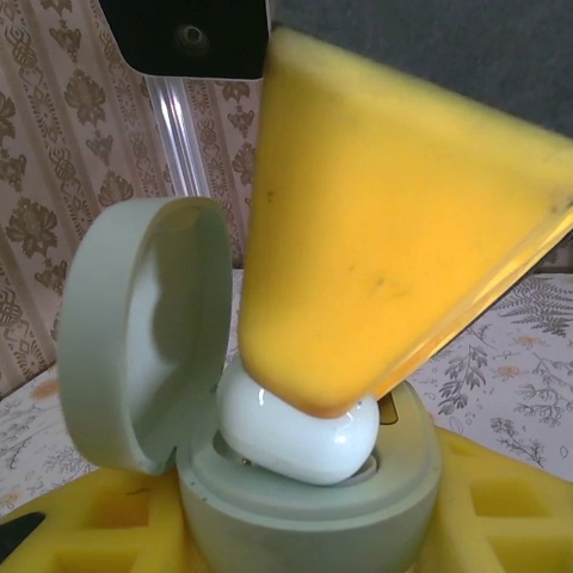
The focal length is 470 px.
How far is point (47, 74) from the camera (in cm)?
56.9
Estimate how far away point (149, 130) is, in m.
0.733
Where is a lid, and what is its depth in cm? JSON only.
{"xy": [140, 336], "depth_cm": 7.1}
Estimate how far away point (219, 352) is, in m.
0.097
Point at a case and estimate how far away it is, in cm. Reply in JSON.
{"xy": [313, 507], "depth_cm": 5.3}
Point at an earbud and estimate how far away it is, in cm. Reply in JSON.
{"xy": [301, 441], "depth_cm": 5.7}
